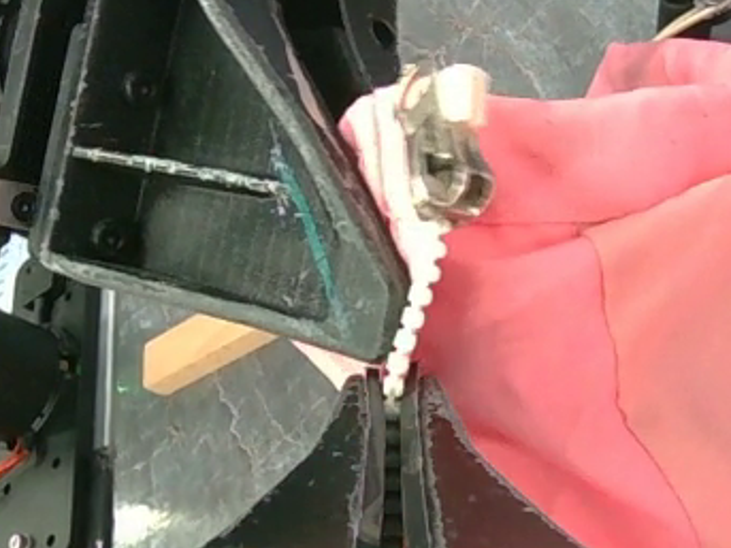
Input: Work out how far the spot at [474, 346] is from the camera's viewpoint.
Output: 15.3 cm.
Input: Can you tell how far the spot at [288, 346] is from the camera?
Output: 40.6 cm.
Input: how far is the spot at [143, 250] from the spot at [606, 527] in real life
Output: 10.2 cm.
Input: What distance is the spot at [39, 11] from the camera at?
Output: 18.6 cm.
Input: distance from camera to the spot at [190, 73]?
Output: 18.0 cm.
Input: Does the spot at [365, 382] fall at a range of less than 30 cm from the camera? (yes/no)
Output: Yes.
